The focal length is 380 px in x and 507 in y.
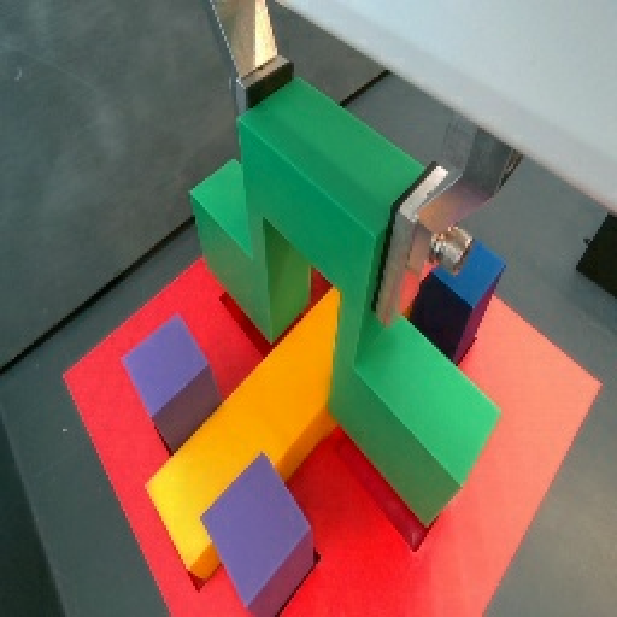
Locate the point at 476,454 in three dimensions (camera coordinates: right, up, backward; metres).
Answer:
(0.066, -0.040, -0.141)

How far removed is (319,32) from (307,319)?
31.6 cm

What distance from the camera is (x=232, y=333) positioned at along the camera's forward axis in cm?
24.2

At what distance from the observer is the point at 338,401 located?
184mm

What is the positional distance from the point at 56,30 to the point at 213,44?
0.131 meters

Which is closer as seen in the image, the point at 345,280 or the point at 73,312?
the point at 345,280

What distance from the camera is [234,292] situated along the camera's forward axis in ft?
0.732

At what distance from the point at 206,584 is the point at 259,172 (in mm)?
145

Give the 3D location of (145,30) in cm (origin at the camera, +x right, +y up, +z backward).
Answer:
(-14.0, 19.0, -33.6)

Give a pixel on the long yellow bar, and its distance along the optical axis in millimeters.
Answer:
[251,410], 188 millimeters

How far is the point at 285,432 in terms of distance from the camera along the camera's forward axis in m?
0.182

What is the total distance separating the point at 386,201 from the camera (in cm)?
11.9

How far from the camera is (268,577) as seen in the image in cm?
12.9

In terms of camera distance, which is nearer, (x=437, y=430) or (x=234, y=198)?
(x=437, y=430)

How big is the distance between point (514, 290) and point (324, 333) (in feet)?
0.650

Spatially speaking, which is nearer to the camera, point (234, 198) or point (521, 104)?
point (521, 104)

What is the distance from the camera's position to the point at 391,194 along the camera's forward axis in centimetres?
12.0

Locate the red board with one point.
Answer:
[121, 362]

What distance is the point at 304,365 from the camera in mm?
198
